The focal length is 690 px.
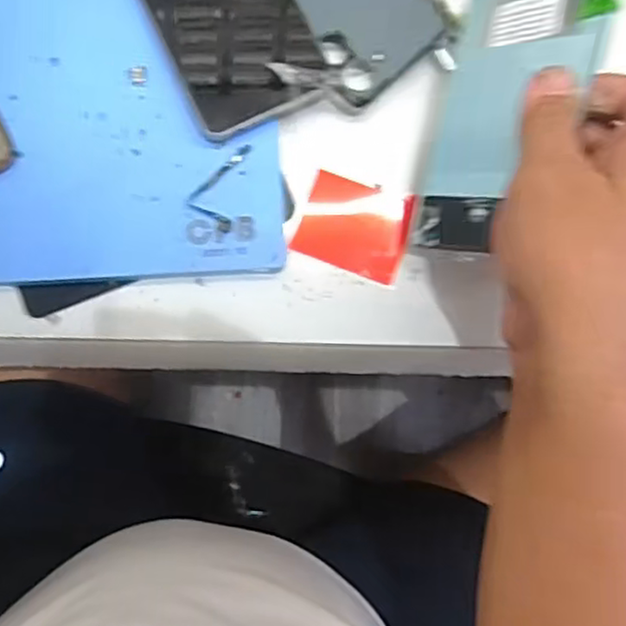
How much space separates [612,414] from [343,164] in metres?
0.19

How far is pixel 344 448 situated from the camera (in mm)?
1135

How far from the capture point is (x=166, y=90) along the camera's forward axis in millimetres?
385

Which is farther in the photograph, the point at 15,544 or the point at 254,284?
the point at 15,544

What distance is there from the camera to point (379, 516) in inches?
24.25

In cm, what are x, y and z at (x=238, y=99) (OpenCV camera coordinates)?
(-4.3, -11.2, 38.3)

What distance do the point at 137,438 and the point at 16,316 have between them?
30.9 centimetres

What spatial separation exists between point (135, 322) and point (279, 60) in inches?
6.26

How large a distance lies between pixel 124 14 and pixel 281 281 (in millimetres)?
172

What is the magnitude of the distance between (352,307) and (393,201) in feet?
0.21

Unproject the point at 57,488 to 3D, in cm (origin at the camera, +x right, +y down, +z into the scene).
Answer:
(-23.0, 15.8, 57.6)

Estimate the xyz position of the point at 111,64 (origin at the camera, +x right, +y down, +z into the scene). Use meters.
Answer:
(-0.113, -0.136, 0.385)

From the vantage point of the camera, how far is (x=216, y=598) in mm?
344

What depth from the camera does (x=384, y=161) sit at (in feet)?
1.34

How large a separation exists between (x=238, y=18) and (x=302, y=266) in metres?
0.14

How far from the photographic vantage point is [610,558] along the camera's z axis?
0.32 meters

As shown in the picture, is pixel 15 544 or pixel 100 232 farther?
pixel 15 544

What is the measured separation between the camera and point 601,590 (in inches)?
12.57

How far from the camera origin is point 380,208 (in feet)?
1.31

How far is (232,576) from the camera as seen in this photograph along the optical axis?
14.61 inches
